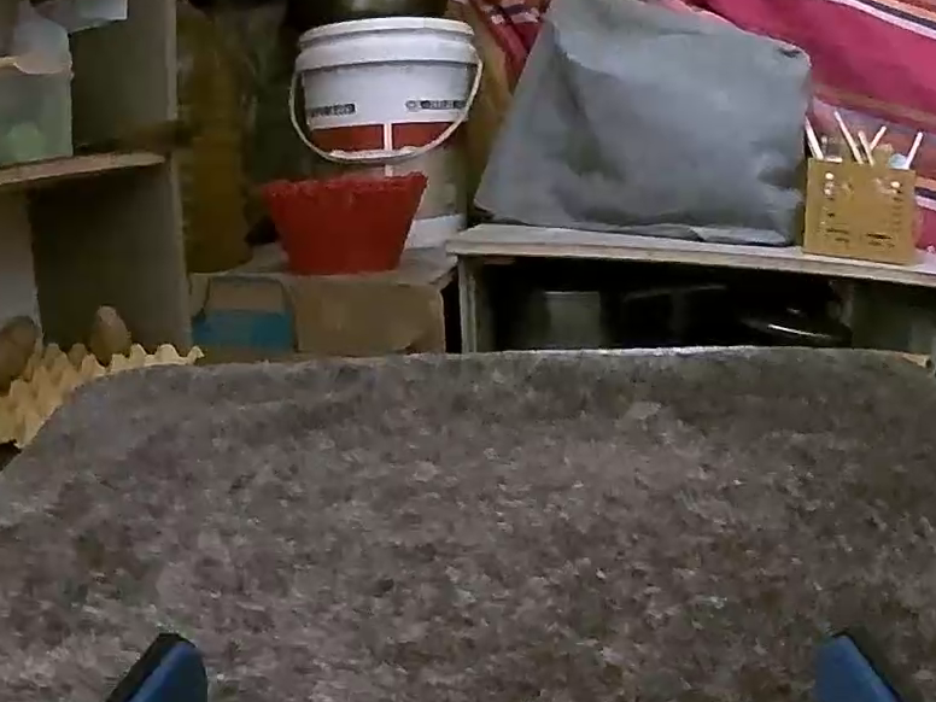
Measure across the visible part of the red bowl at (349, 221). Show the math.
Actual size ≈ 18.5 cm
Opposite edges: (275, 227), (412, 221)
Size in the image = sqrt((412 - 275)^2 + (227 - 221)^2) = 137 px
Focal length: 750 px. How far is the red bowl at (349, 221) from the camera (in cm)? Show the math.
Depth = focal length * actual size / size in the image = 750 * 18.5 / 137 = 101.3 cm
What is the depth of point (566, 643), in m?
0.284
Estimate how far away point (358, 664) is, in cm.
27.1
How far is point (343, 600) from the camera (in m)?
0.312
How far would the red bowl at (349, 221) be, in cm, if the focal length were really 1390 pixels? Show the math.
Depth = focal length * actual size / size in the image = 1390 * 18.5 / 137 = 187.7 cm
